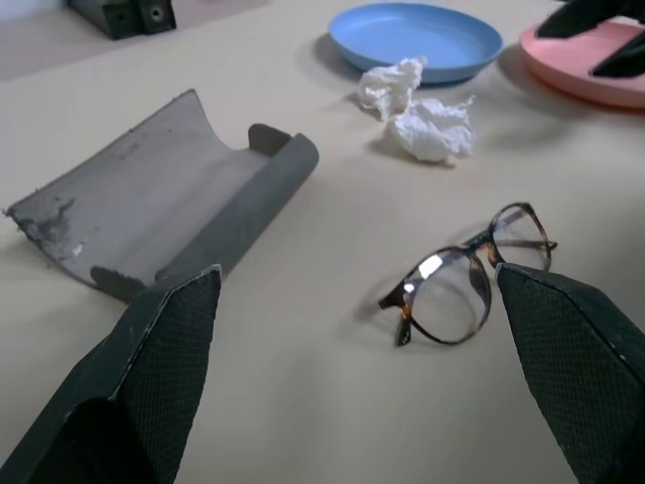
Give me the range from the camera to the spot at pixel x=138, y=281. 191 millimetres.
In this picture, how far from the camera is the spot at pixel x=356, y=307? 209 millimetres.
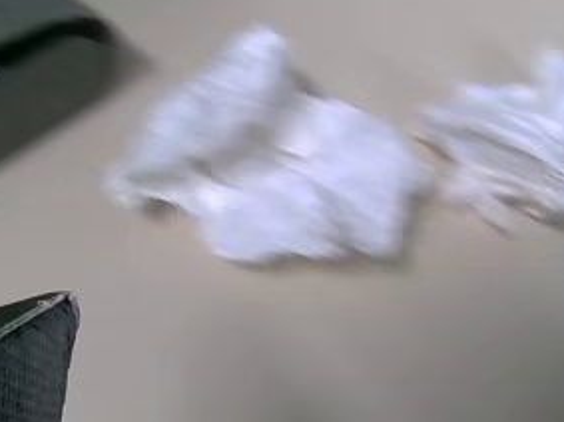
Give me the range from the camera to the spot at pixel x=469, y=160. 222 millimetres.
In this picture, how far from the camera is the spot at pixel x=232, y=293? 197 millimetres.
